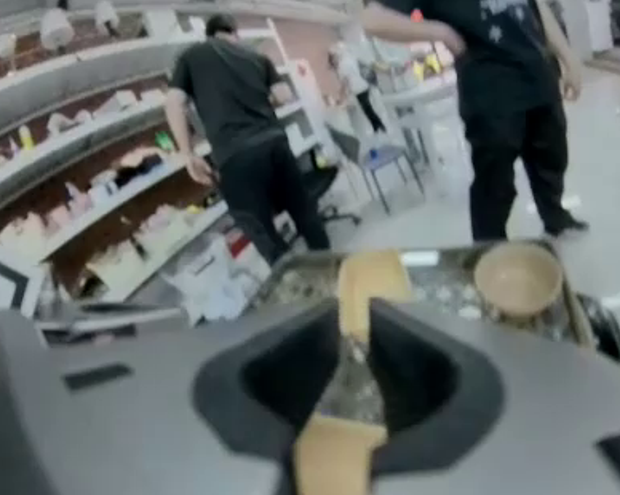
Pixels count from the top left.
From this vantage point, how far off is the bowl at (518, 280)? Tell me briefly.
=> Maybe 285 millimetres.
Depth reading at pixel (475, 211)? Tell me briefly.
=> That's 770 millimetres.
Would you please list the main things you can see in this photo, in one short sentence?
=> I can see a gripper, a tray with a bowl on it, people, a chair and shelves full of assorted items.
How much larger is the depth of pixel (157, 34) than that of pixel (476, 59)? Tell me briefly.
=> 764 millimetres, approximately.
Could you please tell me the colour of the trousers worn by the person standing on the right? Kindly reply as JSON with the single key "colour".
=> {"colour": "black"}
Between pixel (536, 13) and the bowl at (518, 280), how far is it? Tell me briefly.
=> It's about 769 millimetres.
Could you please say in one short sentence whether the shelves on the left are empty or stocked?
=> The shelves on the left are stocked with many assorted items.
